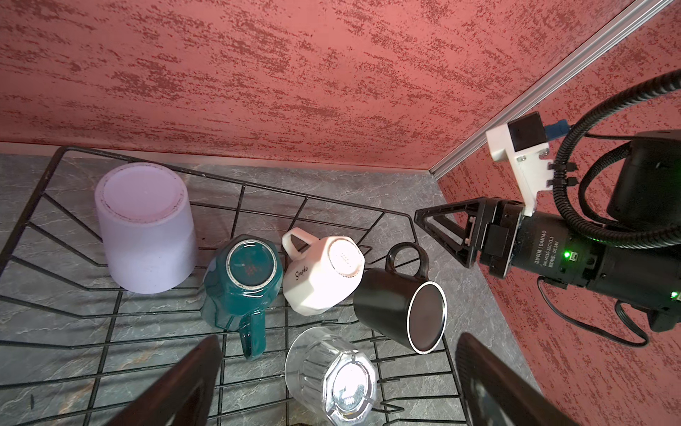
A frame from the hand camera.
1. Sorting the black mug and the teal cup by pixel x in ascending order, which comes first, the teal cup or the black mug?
the teal cup
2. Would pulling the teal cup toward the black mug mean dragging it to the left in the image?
no
